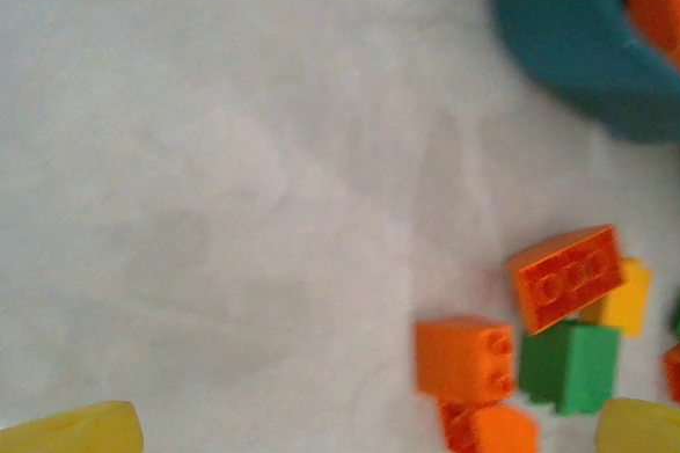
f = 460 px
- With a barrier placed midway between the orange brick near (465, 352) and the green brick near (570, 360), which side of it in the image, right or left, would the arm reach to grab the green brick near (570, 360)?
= right
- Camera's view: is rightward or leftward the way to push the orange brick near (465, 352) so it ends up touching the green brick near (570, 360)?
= rightward
